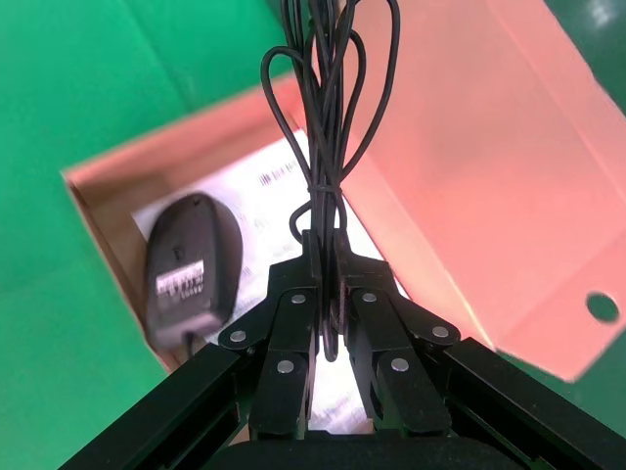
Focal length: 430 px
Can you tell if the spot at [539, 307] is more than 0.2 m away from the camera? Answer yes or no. Yes.
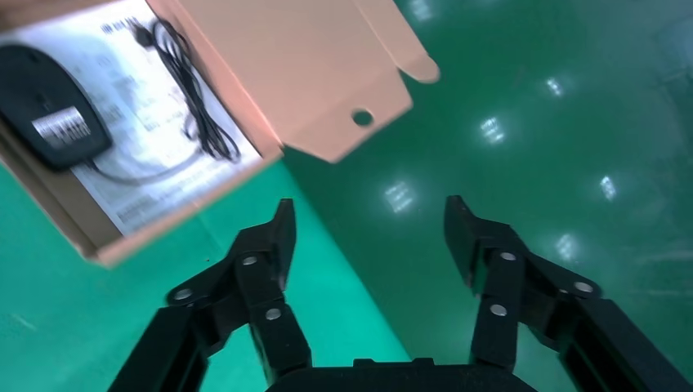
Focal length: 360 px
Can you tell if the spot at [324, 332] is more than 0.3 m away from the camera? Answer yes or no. Yes.
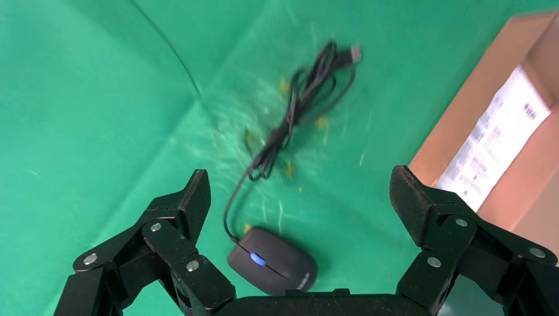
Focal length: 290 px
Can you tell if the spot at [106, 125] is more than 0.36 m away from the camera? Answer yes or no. No.
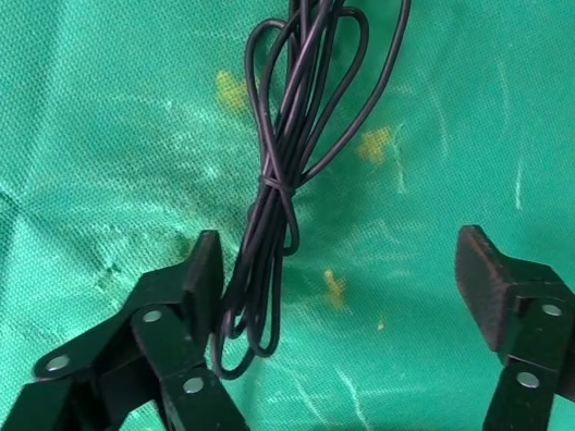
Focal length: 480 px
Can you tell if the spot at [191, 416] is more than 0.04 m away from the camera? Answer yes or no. Yes.
